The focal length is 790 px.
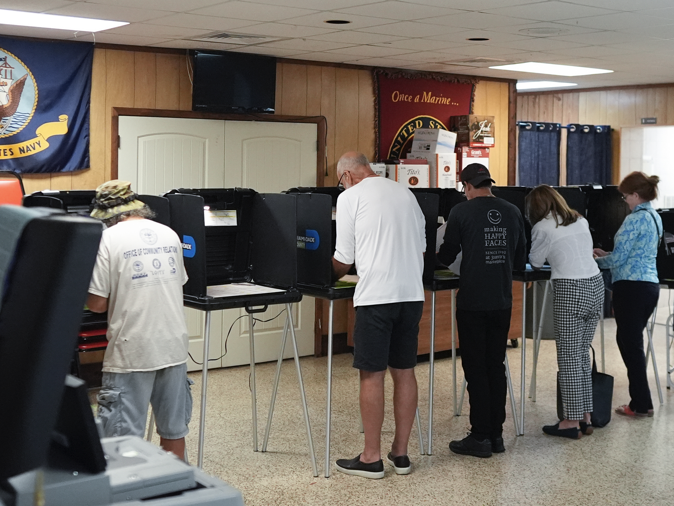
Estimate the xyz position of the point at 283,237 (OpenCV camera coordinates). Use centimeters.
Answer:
(-25, -7, 376)

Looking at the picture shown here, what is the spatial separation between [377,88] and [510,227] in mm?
3149

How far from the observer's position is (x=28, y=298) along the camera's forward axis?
78 cm

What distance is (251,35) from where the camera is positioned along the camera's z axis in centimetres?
514

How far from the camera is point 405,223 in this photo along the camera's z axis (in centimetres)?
368

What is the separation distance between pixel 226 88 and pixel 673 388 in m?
3.90

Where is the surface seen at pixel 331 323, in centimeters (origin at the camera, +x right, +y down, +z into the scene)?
(-2, 34, 380)

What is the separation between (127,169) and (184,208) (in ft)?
7.66

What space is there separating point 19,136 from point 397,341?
119 inches

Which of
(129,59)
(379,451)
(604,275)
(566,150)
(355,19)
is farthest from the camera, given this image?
(566,150)

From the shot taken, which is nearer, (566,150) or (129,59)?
(129,59)

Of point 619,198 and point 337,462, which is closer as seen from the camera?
point 337,462

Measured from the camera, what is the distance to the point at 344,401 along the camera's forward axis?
5.24 metres

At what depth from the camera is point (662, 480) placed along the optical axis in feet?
12.6

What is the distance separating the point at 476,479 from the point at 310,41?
10.2 ft

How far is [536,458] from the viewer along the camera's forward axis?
416 cm

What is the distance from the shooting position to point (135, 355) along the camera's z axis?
2.90 m

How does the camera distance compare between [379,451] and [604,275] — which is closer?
[379,451]

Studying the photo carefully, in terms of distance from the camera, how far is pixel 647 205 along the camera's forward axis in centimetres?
481

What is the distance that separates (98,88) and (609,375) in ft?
12.7

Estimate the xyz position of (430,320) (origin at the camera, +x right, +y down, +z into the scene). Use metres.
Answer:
(0.53, 0.38, 4.42)

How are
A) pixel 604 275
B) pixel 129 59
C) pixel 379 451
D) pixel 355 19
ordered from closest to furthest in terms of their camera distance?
pixel 379 451 < pixel 355 19 < pixel 129 59 < pixel 604 275

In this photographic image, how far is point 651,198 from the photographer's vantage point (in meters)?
4.79
